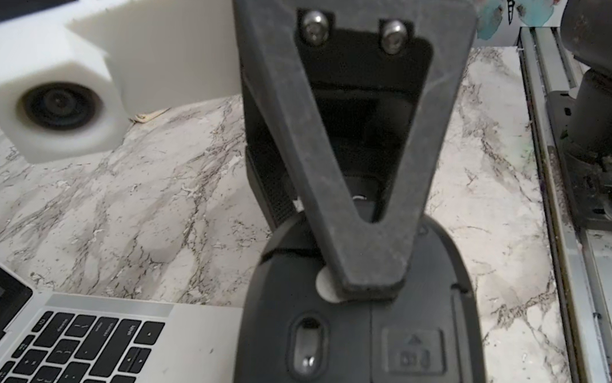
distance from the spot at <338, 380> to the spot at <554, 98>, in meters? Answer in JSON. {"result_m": 0.451}
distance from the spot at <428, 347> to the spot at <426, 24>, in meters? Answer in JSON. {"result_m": 0.071}
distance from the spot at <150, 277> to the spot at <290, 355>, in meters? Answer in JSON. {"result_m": 0.283}
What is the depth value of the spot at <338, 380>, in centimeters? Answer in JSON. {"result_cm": 7.5}
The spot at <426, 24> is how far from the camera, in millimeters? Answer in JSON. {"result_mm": 94}
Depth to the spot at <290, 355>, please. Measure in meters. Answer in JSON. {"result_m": 0.079}
